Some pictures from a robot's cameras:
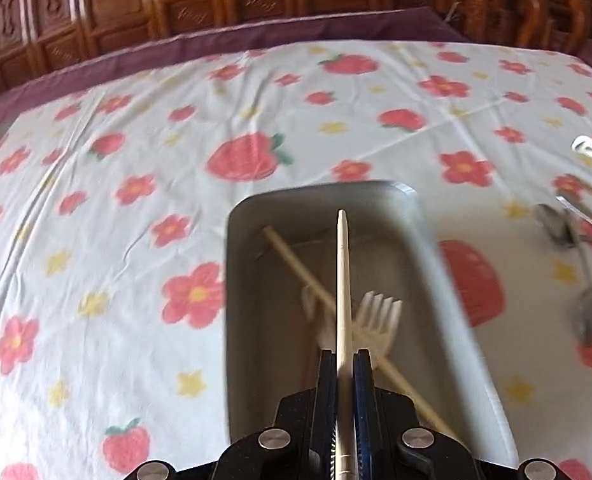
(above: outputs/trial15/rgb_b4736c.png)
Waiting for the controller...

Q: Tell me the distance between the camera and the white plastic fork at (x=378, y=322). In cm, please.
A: 22.5 cm
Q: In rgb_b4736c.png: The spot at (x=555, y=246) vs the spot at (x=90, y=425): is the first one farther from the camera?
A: Yep
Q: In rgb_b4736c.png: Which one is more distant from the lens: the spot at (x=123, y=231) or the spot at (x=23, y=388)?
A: The spot at (x=123, y=231)
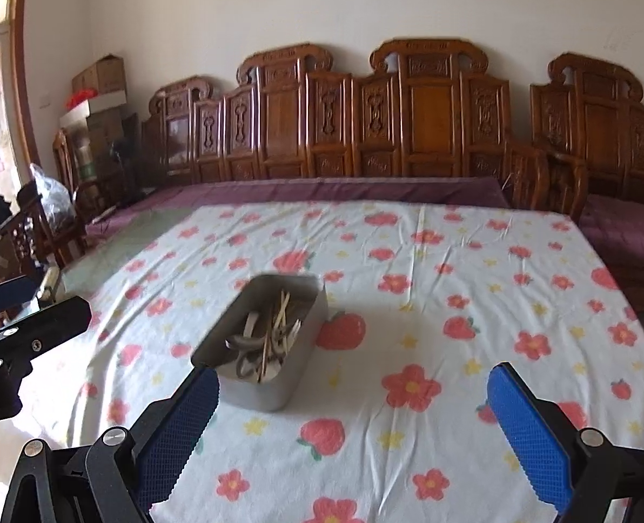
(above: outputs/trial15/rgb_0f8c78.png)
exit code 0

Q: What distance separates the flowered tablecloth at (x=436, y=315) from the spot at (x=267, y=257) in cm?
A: 36.2 cm
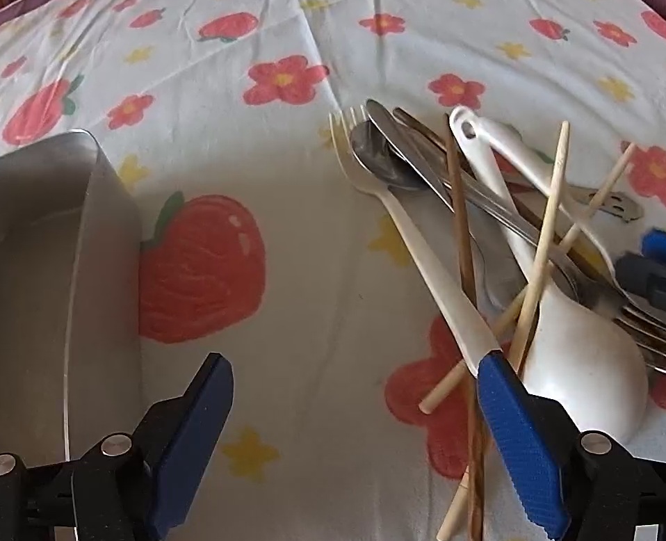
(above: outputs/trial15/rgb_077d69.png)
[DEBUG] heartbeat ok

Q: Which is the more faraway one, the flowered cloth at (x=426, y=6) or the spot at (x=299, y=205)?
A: The flowered cloth at (x=426, y=6)
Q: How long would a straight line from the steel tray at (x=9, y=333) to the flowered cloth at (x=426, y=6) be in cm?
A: 37.3 cm
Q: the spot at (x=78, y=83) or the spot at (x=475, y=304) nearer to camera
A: The spot at (x=475, y=304)
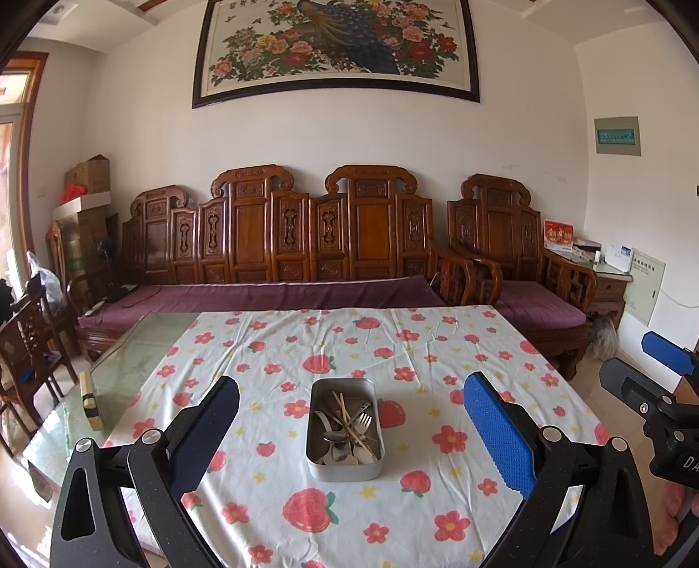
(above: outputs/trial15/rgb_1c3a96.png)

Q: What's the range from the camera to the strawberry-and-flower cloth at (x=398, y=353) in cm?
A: 71.0 cm
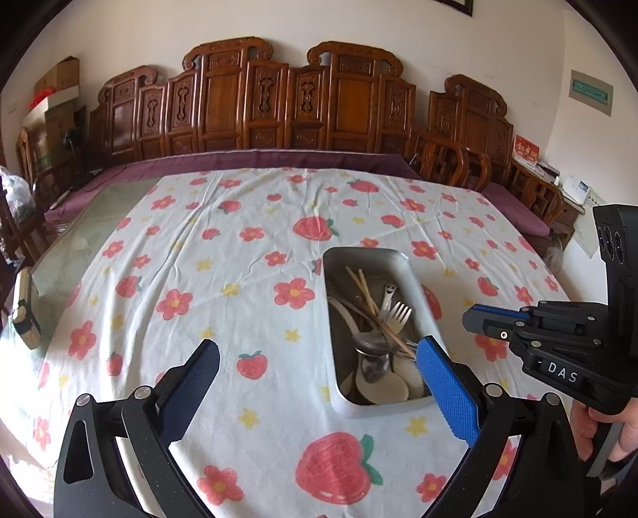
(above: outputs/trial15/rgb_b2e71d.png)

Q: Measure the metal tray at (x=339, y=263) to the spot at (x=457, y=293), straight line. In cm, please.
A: 20.7 cm
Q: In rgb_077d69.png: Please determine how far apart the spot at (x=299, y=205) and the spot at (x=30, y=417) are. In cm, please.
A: 17.0 cm
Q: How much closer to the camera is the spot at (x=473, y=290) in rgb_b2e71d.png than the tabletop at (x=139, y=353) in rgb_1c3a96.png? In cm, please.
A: 30.0 cm
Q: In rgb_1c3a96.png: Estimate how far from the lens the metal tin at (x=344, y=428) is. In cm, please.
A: 45.8 cm
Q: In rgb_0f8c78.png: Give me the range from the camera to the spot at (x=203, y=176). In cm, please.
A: 177.2 cm
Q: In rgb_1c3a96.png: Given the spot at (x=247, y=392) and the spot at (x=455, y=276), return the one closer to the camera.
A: The spot at (x=247, y=392)
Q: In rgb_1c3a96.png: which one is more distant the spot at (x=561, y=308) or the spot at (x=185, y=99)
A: The spot at (x=185, y=99)
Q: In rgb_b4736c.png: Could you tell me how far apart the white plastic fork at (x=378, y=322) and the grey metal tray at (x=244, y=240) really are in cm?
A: 10.1 cm
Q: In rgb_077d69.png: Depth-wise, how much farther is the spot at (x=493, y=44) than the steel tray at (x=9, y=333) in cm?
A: 8.9 cm
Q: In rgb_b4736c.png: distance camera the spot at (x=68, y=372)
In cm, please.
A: 23.7 cm
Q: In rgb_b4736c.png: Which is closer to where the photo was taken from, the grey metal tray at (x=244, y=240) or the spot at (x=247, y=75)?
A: The grey metal tray at (x=244, y=240)
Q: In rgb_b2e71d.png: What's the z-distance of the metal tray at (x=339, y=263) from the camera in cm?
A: 34.3 cm
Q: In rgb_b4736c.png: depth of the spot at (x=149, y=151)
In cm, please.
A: 40.8 cm
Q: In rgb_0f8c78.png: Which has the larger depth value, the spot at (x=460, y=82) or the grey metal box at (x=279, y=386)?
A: The spot at (x=460, y=82)
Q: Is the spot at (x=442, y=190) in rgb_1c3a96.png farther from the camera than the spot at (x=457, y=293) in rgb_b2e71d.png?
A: Yep
